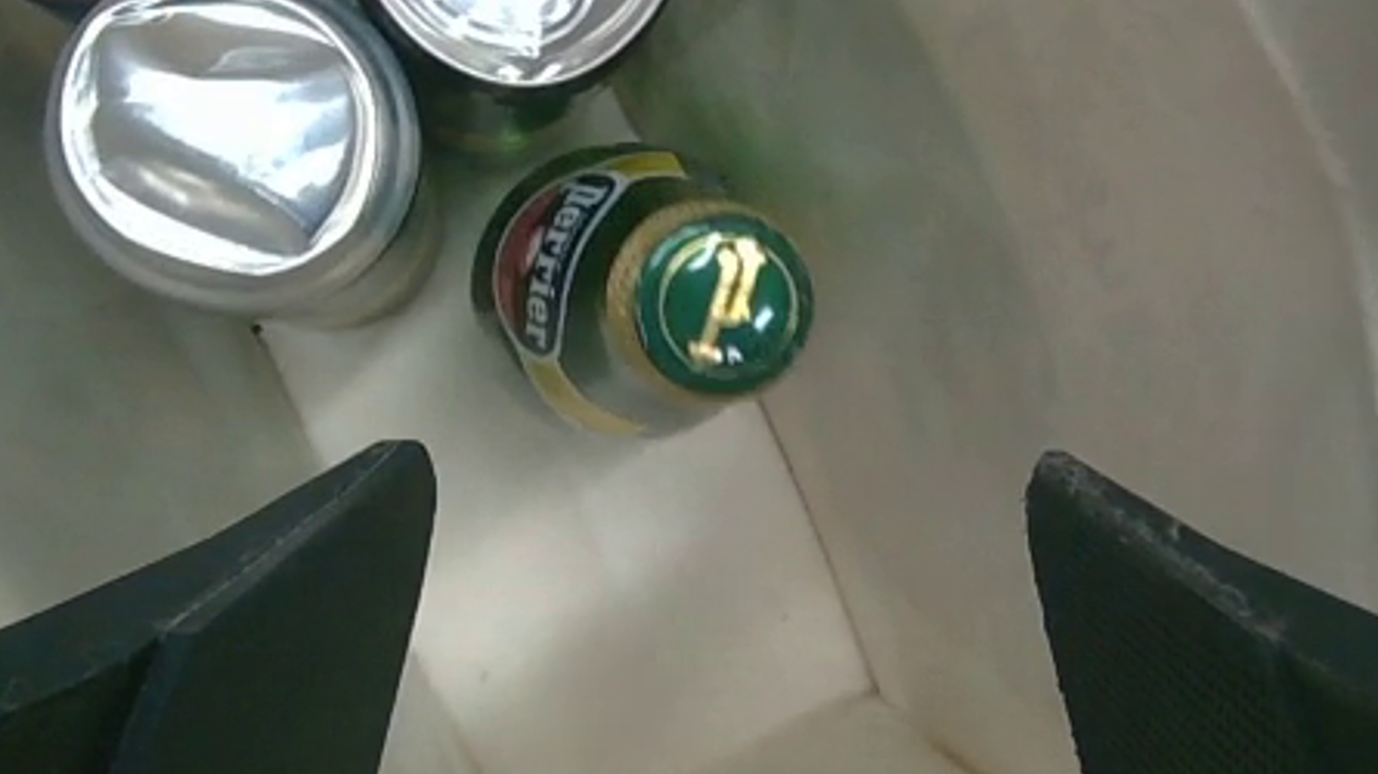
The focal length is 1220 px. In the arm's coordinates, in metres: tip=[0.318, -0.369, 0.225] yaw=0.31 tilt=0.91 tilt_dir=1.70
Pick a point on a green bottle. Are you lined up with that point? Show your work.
Green bottle: at (648, 298)
Spot straight below the gripper: (629, 428)
Error right in the image ≈ -0.007 m
Error up in the image ≈ 0.021 m
Image right, in the arm's axes = (cos(yaw), sin(yaw)) = (cos(0.31), sin(0.31)) = (0.952, 0.305)
Image up, in the arm's axes = (-sin(yaw), cos(yaw)) = (-0.305, 0.952)
Move = error right * image right + error up * image up = -0.007 * (0.952, 0.305) + 0.021 * (-0.305, 0.952) = (-0.013, 0.018) m
Goal = tip + move = (0.318, -0.369) + (-0.013, 0.018) = (0.305, -0.351) m
Distance to move = sqrt((-0.013)^2 + 0.018^2) = 0.022 m
Lined up (within 0.02 m)? 0.022 >= 0.02, so no
